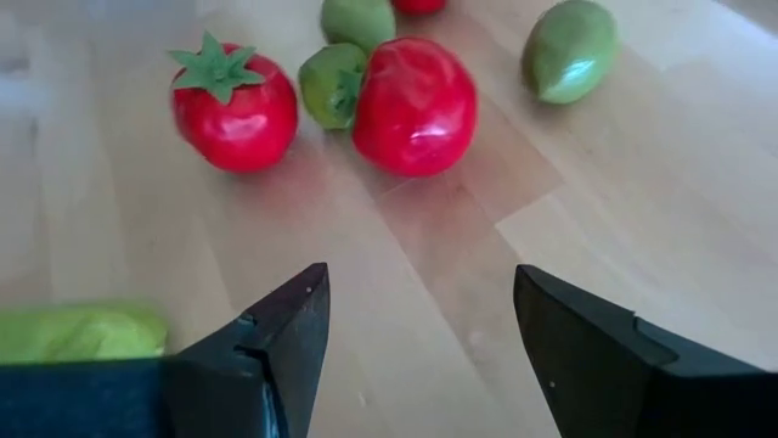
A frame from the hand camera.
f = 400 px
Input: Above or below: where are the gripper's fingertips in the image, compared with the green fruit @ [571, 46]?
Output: Below.
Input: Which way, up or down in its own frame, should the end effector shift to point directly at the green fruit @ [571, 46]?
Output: up
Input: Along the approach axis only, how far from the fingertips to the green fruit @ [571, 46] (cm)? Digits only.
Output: 13.1
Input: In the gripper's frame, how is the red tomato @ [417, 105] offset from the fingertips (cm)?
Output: right: 0.2 / up: 4.1 / forward: 9.2
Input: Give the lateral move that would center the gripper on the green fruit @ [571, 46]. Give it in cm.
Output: right: 8.5
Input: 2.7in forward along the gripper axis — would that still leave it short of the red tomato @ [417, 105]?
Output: Yes.
